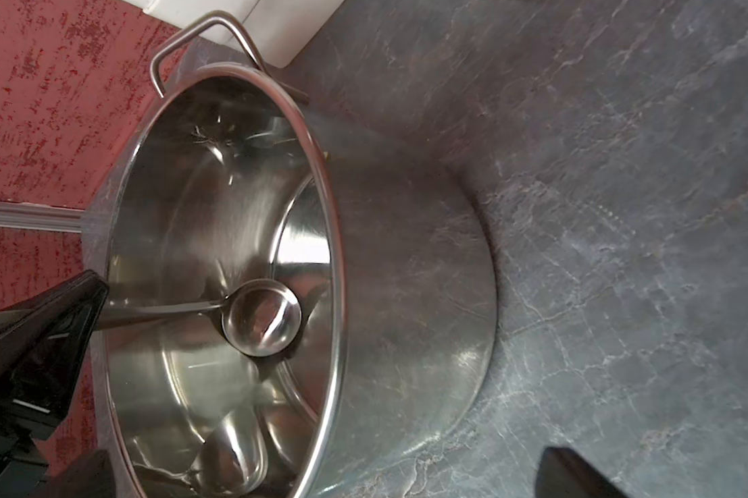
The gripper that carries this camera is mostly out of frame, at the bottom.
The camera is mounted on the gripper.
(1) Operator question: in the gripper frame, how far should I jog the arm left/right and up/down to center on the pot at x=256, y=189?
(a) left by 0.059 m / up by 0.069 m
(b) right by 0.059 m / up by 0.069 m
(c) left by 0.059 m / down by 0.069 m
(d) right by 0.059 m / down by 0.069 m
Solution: (c) left by 0.059 m / down by 0.069 m
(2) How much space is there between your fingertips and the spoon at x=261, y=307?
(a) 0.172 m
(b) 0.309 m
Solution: (b) 0.309 m
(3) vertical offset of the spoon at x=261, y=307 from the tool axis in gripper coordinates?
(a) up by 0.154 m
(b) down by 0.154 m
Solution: (b) down by 0.154 m
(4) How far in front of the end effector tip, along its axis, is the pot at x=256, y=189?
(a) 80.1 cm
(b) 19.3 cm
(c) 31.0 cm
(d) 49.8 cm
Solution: (c) 31.0 cm
